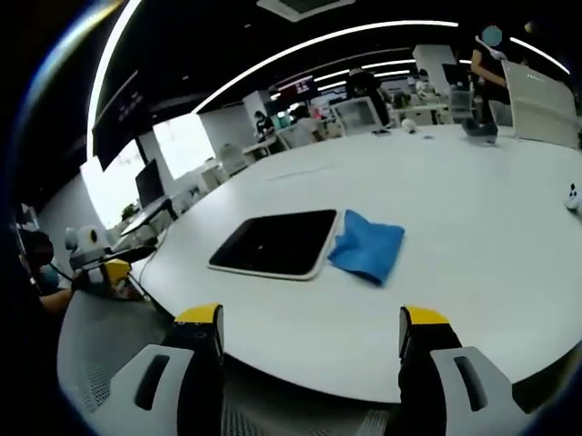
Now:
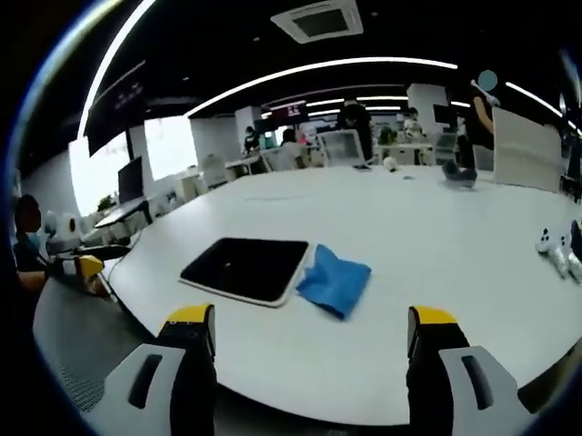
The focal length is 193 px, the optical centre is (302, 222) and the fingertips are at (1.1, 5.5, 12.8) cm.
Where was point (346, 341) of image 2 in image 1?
[382, 310]
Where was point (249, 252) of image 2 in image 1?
[277, 229]
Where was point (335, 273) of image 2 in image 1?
[368, 238]
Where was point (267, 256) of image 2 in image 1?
[295, 230]
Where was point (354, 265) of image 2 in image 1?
[386, 227]
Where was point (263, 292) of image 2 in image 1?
[294, 266]
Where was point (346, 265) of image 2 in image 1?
[379, 228]
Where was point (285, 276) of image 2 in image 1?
[315, 248]
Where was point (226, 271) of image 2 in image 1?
[257, 252]
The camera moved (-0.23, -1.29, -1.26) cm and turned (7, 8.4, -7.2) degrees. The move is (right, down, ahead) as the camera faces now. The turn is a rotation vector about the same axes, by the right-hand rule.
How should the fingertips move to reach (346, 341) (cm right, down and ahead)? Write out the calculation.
Match in image 1: (382, 310)
Lens distortion: too large to triangulate
Estimated depth ≈ 17.2 cm
Right of the camera ≈ 4.7 cm
Down from the camera ≈ 12.7 cm
From the fingertips = (right, down, depth) - fingertips = (4.7, 12.7, 17.2) - (1.1, 5.5, 12.8) = (3.6, 7.2, 4.4) cm
Is that point where the fingertips would close? no
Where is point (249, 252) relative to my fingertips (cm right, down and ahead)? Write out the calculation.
Match in image 1: (277, 229)
Lens distortion: small
Without the rotation = (277, 229) rotated by (-7, -8.4, 7.2) degrees = (245, 248)
Shift in x = 245 - 249 = -4 px, too small to triangulate
Estimated depth ≈ 36.1 cm
Right of the camera ≈ -10.2 cm
Down from the camera ≈ 5.9 cm
From the fingertips = (right, down, depth) - fingertips = (-10.2, 5.9, 36.1) - (1.1, 5.5, 12.8) = (-11.3, 0.4, 23.3) cm
Is that point where the fingertips would close? no
